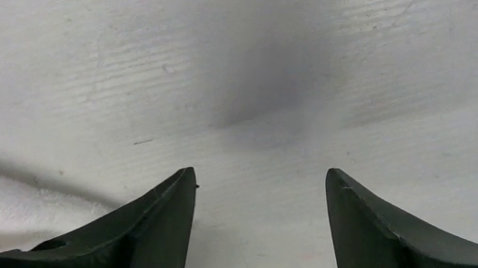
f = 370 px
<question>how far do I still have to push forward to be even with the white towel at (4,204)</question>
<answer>0.015 meters</answer>
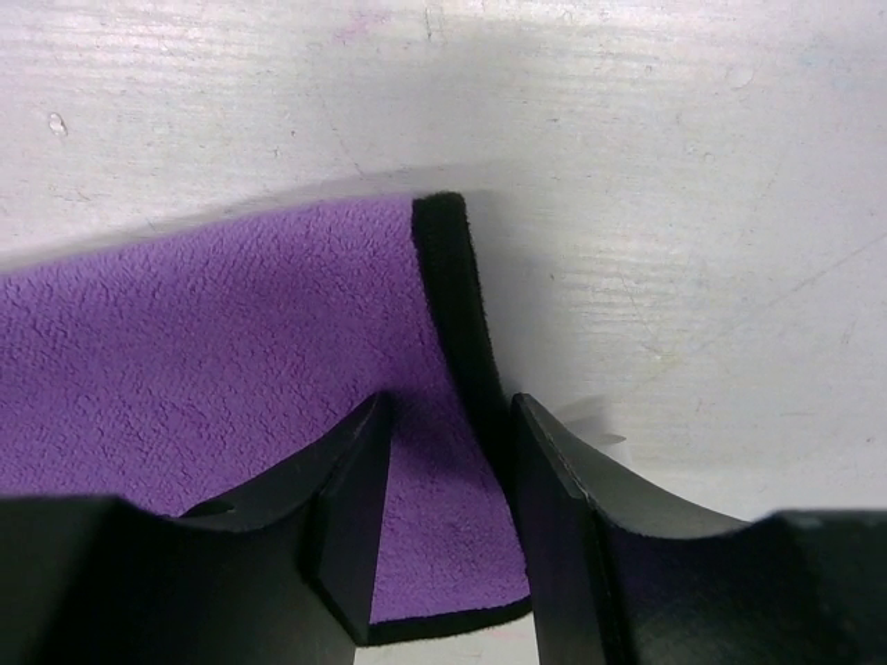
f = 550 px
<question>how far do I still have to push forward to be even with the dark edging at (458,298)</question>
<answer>0.009 meters</answer>
